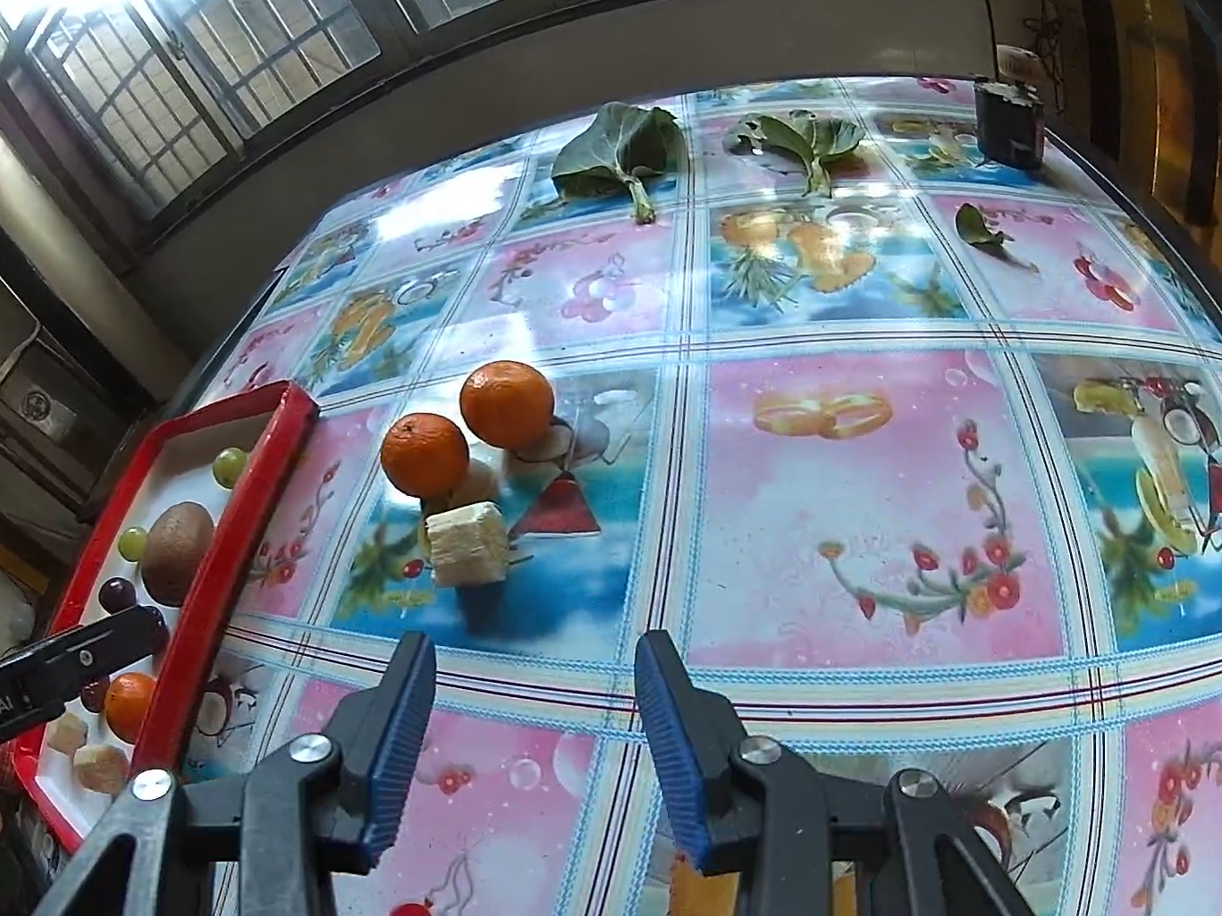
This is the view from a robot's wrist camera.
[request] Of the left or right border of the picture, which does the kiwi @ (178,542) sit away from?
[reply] right
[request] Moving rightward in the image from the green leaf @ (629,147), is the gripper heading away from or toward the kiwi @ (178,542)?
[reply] away from
